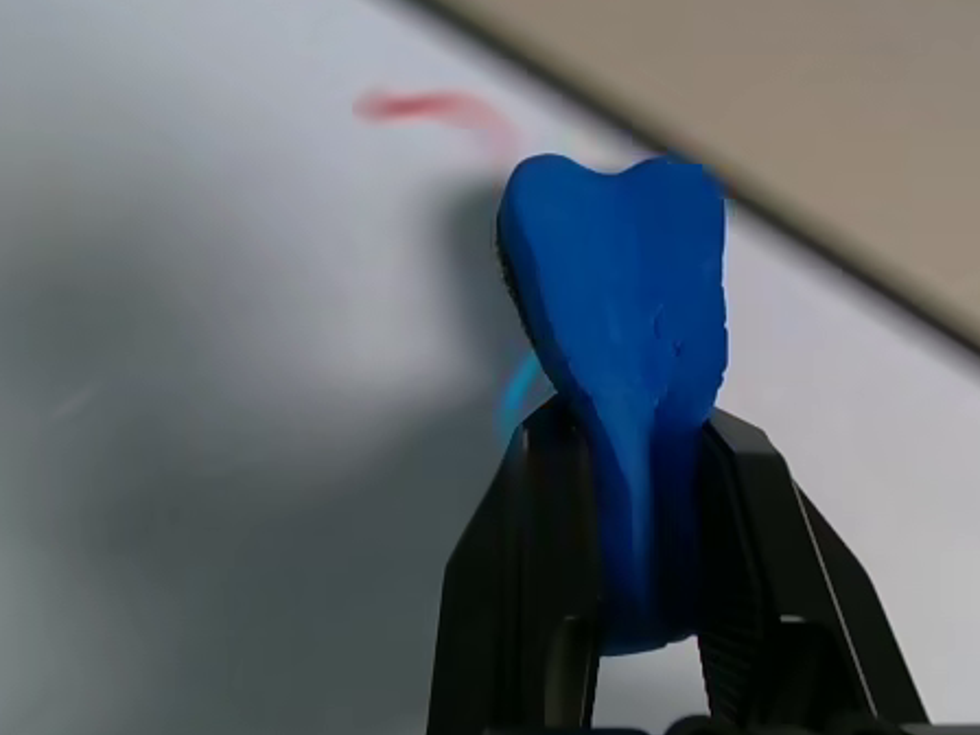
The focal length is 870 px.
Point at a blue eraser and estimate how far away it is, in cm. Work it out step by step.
Location: (615, 254)
Endpoints: (611, 177), (619, 653)
Span in pixels = sqrt((619 - 611)**2 + (653 - 177)**2) = 476 px
True span ~ 6.8 cm
Depth = focal length * true span / span in pixels = 870 * 6.8 / 476 = 12.4 cm
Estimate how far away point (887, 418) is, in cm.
18.3
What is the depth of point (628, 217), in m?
0.127
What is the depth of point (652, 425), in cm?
11.6
